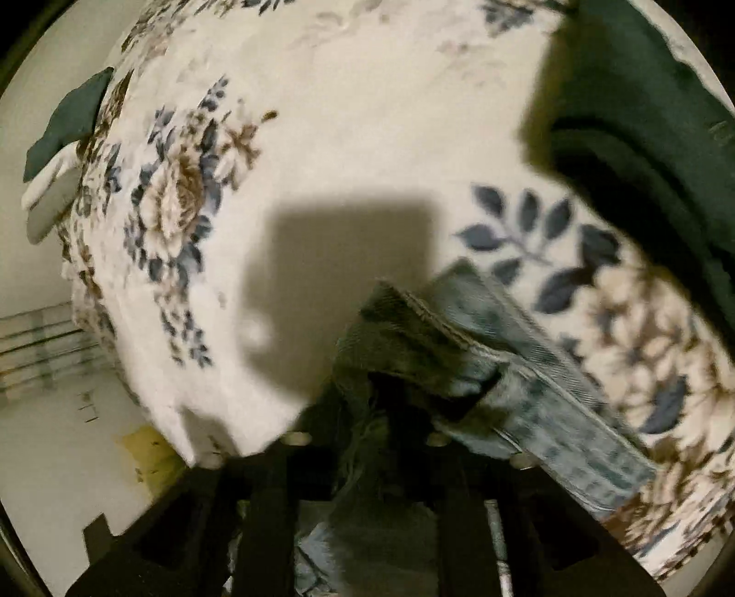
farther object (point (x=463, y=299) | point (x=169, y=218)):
point (x=169, y=218)
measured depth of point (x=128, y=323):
26.2 cm
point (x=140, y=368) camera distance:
28.4 cm
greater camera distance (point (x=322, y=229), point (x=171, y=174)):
point (x=171, y=174)
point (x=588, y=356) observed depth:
11.5 cm
